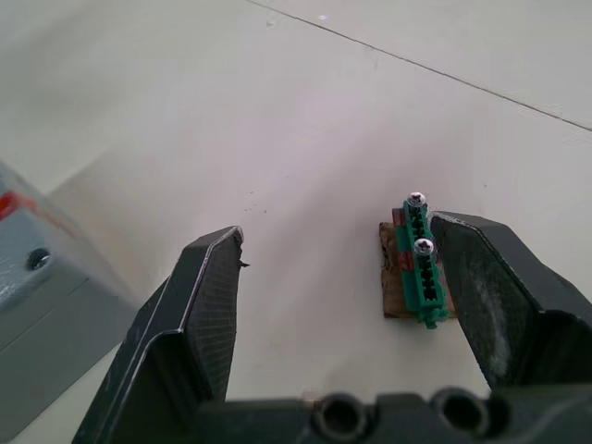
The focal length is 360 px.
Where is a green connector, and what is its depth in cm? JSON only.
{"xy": [426, 300], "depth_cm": 11.8}
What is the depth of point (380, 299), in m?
0.134
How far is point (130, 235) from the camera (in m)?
0.160
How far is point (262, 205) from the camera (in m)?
0.159
